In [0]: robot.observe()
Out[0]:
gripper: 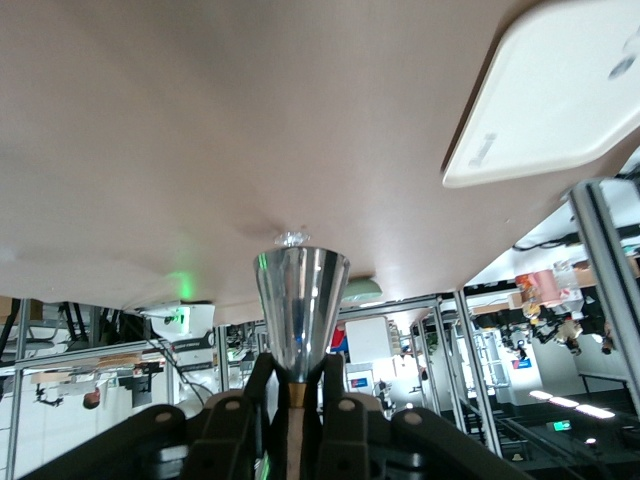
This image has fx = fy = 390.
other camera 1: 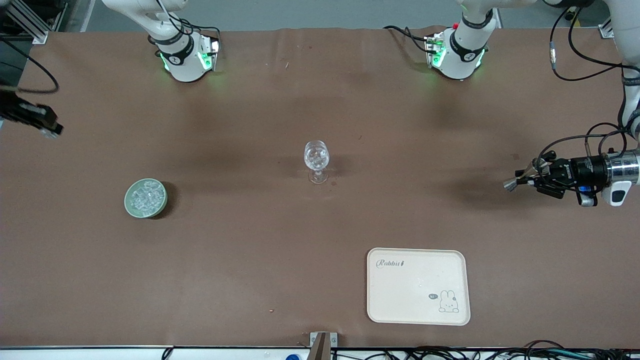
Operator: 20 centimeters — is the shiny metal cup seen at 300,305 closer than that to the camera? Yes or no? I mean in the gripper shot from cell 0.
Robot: Yes.
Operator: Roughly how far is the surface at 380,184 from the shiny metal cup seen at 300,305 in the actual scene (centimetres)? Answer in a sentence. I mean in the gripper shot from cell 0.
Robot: The real-world distance between the surface at 380,184 and the shiny metal cup seen at 300,305 is approximately 43.8 centimeters.
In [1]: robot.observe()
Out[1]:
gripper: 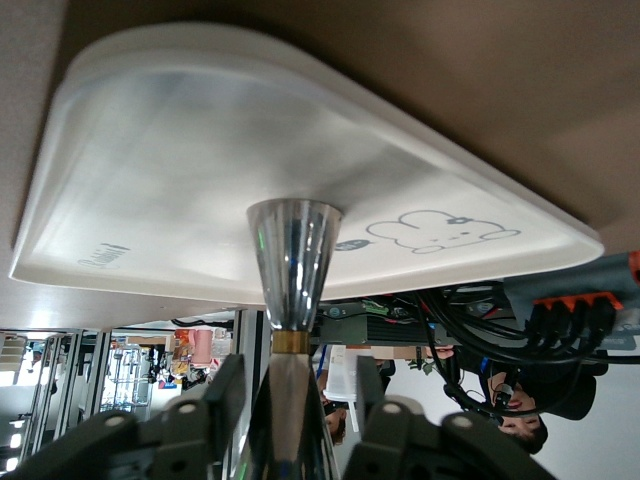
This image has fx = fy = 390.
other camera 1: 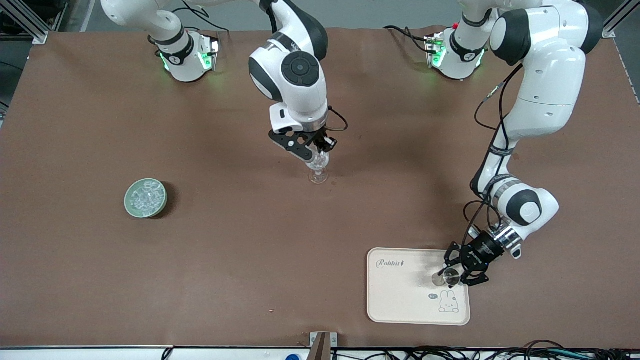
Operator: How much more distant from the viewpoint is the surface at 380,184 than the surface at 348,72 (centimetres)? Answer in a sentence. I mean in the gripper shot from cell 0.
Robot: The surface at 380,184 is more remote from the camera than the surface at 348,72 by 23.1 centimeters.
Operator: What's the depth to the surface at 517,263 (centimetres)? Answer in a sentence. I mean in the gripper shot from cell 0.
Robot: From where the picture was taken, the surface at 517,263 is about 140.8 centimeters away.
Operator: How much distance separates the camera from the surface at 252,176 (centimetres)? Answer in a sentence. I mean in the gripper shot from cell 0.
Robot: The estimated depth of the surface at 252,176 from the camera is 48.0 centimeters.
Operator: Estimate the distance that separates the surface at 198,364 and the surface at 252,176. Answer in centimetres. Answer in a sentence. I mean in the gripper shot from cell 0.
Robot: As the crow flies, the surface at 198,364 to the surface at 252,176 is 90.4 centimeters.
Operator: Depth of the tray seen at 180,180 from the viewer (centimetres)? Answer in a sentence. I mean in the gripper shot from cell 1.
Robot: The tray seen at 180,180 appears at a camera distance of 12.9 centimeters.
